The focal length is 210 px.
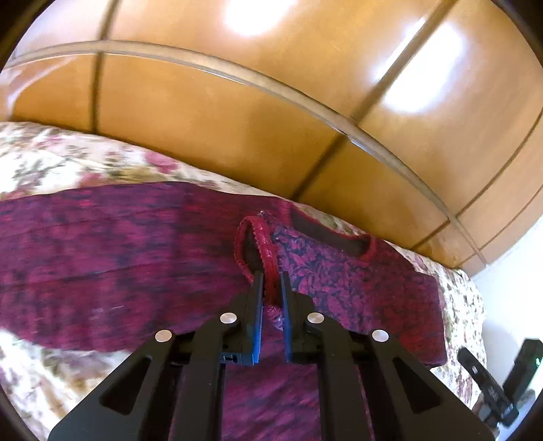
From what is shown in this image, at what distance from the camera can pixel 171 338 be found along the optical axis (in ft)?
0.209

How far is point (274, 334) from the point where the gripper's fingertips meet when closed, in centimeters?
6.6

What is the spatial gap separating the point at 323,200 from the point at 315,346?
317mm

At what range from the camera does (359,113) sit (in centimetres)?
23.6

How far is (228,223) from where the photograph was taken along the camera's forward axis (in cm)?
20.7

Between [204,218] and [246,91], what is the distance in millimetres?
167

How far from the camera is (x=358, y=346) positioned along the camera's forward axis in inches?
2.64

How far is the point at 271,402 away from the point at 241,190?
25.2 centimetres

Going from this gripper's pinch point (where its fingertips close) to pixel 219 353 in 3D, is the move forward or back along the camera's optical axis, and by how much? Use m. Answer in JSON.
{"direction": "back", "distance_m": 0.071}

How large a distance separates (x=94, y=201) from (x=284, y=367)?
229mm

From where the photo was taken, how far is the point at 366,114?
0.236 m

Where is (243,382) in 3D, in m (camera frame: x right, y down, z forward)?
(-0.022, 0.122, 0.129)

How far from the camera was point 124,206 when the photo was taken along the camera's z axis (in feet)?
0.515

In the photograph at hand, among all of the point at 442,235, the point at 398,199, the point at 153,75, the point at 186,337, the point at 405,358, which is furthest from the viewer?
the point at 442,235

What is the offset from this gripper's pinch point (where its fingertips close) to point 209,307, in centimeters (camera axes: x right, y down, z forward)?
(-4.9, 3.1, 2.3)

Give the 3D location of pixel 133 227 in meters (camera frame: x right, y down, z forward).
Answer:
(-0.119, 0.001, 0.152)

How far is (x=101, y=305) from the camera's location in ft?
0.352

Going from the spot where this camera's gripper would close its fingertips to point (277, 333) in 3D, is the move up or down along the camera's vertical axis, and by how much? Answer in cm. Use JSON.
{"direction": "down", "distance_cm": 5.7}

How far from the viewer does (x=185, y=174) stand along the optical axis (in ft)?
0.819

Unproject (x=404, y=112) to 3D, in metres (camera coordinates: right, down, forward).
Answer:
(0.190, -0.164, 0.222)

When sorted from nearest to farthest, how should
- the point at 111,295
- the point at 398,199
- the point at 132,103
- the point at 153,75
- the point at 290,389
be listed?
the point at 111,295 < the point at 290,389 < the point at 153,75 < the point at 132,103 < the point at 398,199

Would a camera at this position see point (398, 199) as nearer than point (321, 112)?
No

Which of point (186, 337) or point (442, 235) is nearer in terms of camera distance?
point (186, 337)

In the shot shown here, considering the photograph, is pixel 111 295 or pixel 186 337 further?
pixel 111 295

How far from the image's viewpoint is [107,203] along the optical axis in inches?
5.88

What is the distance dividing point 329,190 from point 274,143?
0.423 ft

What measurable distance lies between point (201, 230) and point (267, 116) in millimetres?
172
